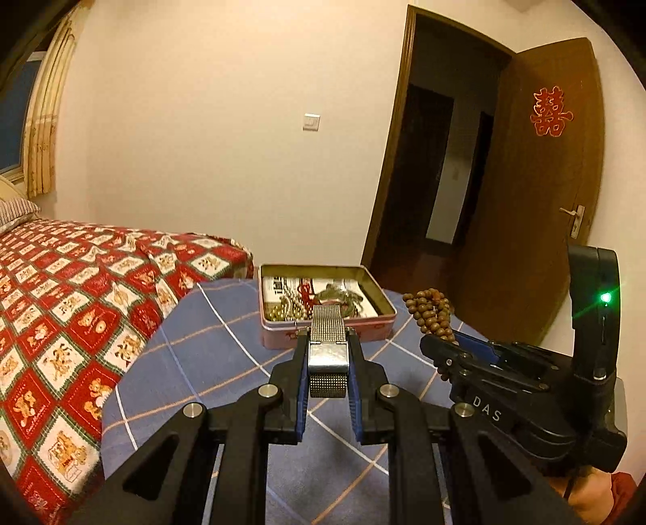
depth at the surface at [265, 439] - 6.0 cm
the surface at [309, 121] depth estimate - 118.7 cm
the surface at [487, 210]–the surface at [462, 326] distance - 142.9 cm
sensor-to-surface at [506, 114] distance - 105.4 cm
